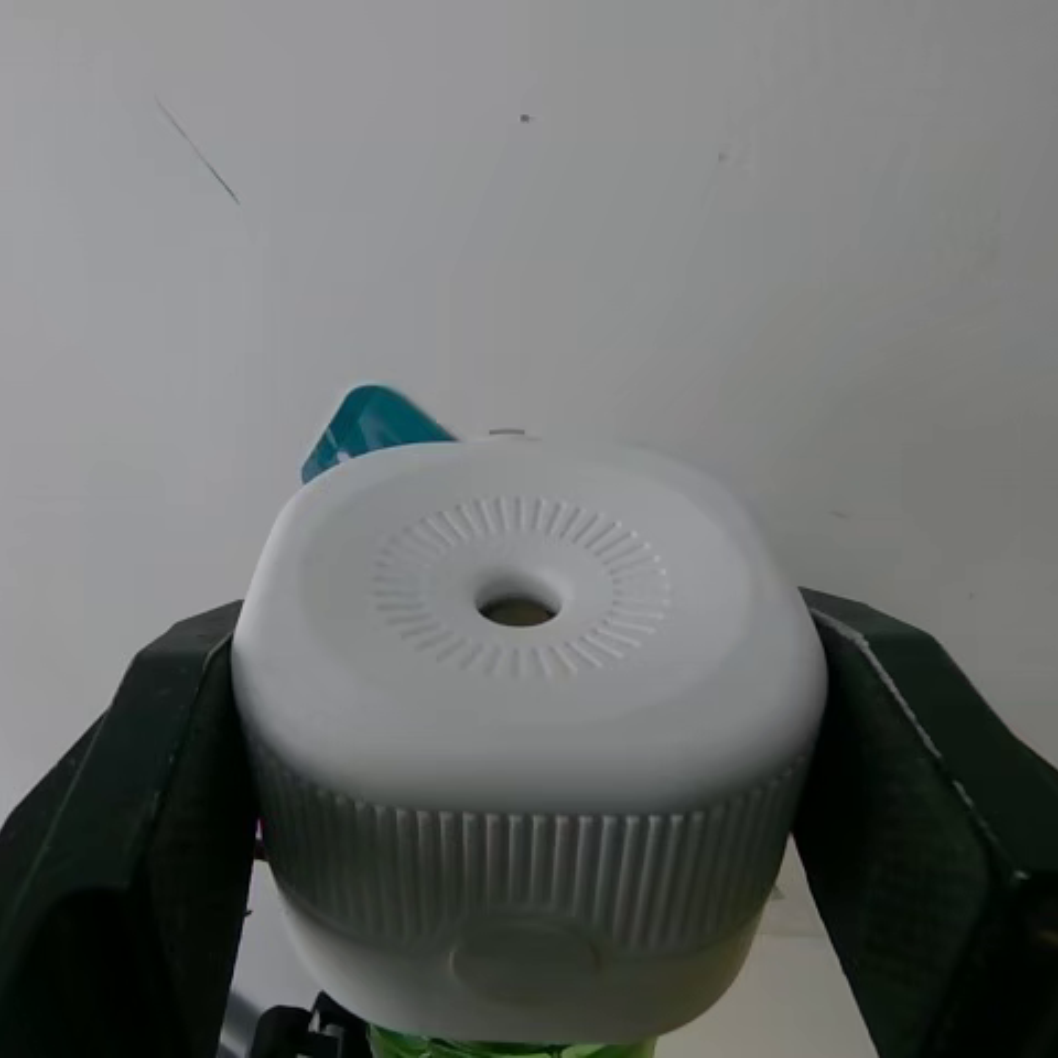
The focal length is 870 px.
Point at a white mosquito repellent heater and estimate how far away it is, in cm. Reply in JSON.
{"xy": [532, 662], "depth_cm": 7.5}
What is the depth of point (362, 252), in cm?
27.2
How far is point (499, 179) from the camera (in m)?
0.24
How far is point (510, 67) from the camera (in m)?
0.22
